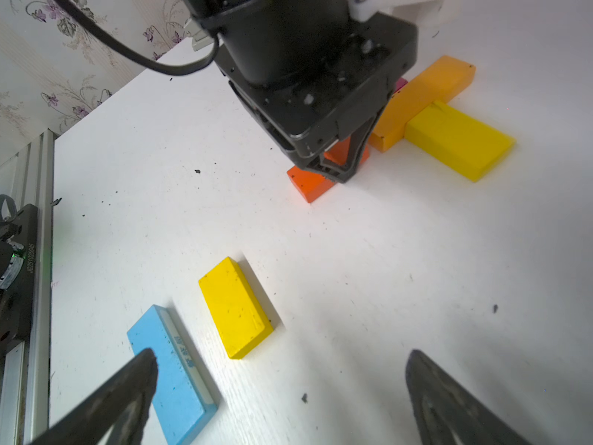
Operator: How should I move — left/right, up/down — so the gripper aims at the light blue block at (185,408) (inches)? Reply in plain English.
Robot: 2.2 in to the left and 3.0 in down to line up with the light blue block at (185,408).
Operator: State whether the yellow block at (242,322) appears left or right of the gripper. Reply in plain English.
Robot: Left, that's it.
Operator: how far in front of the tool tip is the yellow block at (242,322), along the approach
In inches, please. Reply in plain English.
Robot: Still 2.2 in.
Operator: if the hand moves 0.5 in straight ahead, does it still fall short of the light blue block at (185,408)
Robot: yes
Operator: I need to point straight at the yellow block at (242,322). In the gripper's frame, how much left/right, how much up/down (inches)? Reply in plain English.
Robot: In the gripper's frame, pointing the fingers straight at the yellow block at (242,322) calls for a shift of 0.9 in to the left and 1.6 in down.
